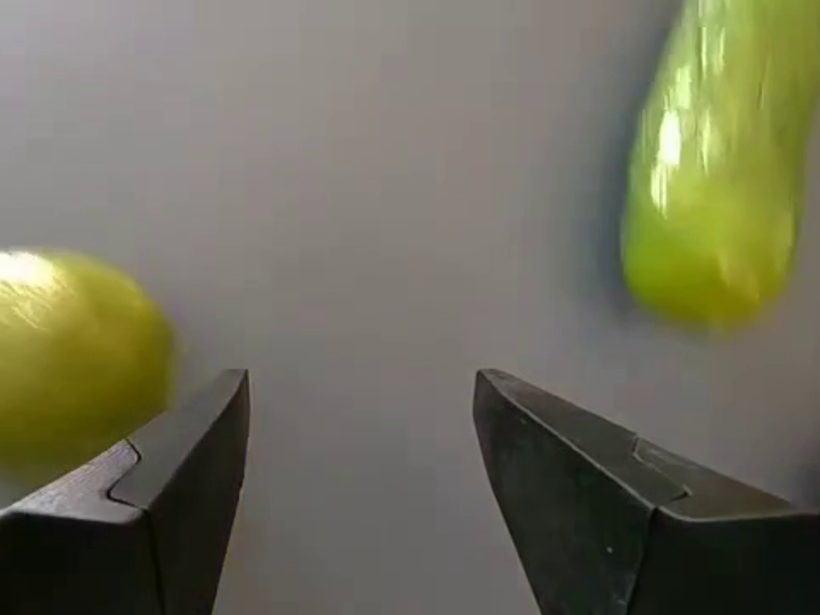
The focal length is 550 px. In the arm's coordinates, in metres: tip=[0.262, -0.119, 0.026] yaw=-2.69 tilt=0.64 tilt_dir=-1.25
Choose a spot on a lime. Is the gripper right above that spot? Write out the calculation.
Lime: at (11, 359)
Spot straight below the gripper: (353, 419)
Offset right in the picture ≈ -0.070 m
Offset up in the picture ≈ 0.007 m
Picture right, in the arm's axes = (cos(yaw), sin(yaw)) = (cos(-2.69), sin(-2.69)) = (-0.900, -0.436)
Picture up, in the arm's axes = (-sin(yaw), cos(yaw)) = (0.436, -0.900)
Move = offset right × picture right + offset up × picture up = -0.070 × (-0.900, -0.436) + 0.007 × (0.436, -0.900) = (0.066, 0.024) m
Goal = tip + move = (0.262, -0.119) + (0.066, 0.024) = (0.328, -0.095) m
Length of the move = √(0.066² + 0.024²) = 0.070 m
Lined up (within 0.02 m)? 0.070 ≥ 0.02, so no
